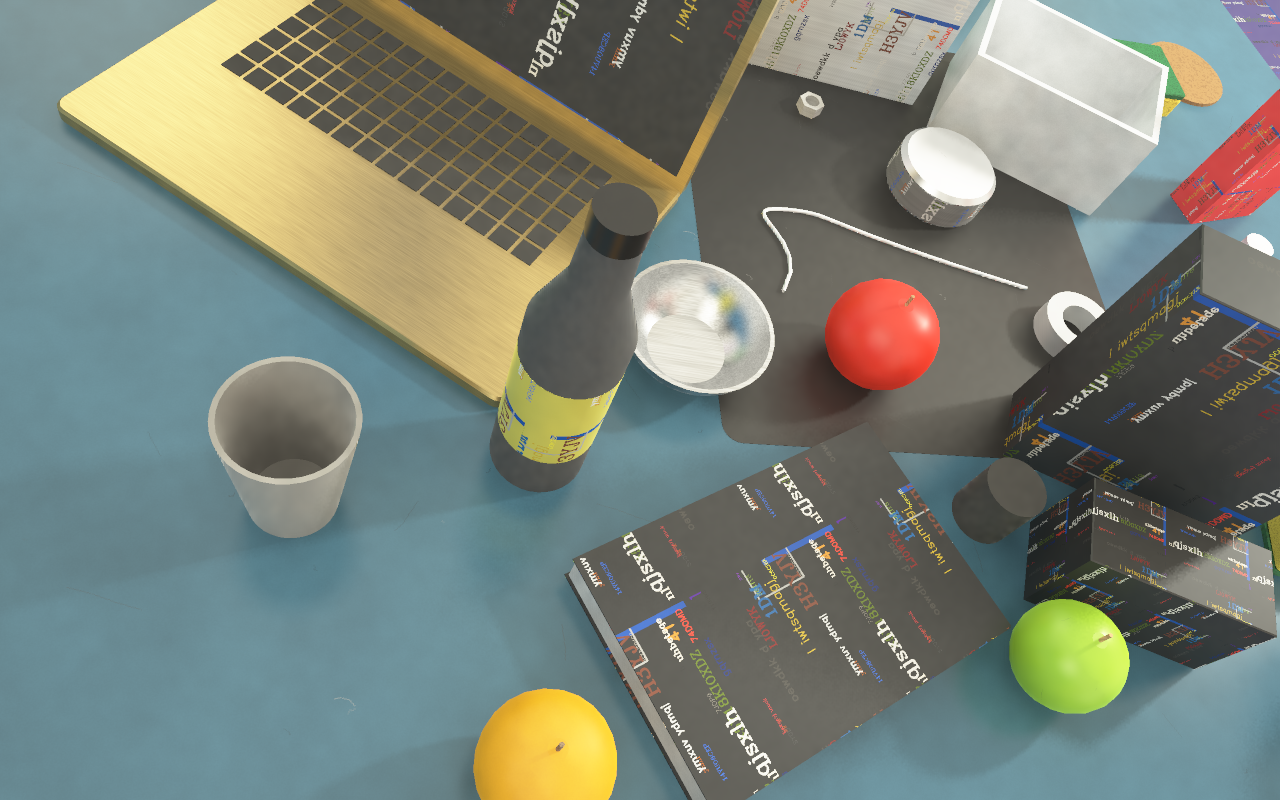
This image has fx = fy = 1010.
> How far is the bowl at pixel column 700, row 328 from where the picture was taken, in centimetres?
71.0 cm
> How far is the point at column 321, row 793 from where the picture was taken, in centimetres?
50.6 cm
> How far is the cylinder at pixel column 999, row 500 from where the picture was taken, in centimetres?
64.9 cm
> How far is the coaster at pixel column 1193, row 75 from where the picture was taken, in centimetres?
104.0 cm
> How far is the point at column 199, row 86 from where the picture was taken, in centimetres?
69.5 cm
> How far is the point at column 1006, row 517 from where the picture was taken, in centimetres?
65.2 cm
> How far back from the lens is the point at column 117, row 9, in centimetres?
72.6 cm
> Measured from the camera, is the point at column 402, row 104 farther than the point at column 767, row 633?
yep
